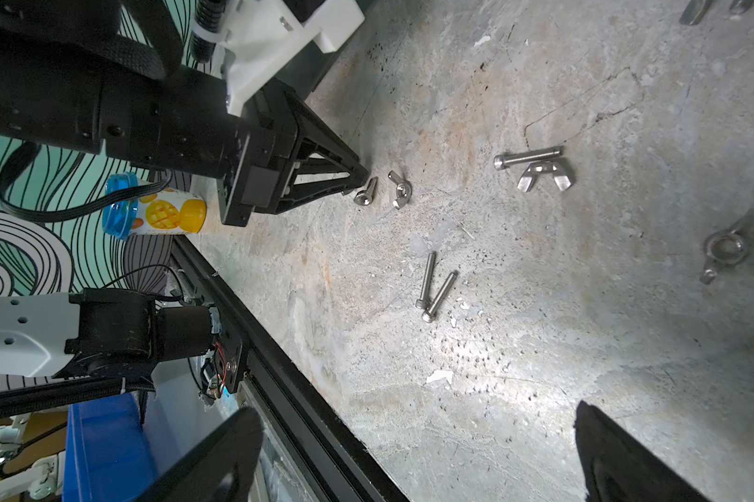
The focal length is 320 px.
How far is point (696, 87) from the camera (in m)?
0.135
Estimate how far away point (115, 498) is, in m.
0.525
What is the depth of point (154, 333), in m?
0.376
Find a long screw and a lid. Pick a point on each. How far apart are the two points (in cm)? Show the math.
Long screw: pixel (422, 302), depth ≈ 21.2 cm
Lid: pixel (117, 216), depth ≈ 45.5 cm
Offset in the image plane ≈ 43.5 cm
Depth offset = 45.5 - 21.2 = 24.3 cm
Total distance = sqrt(offset in the image plane^2 + depth offset^2) = sqrt(43.5^2 + 24.3^2) = 49.8 cm
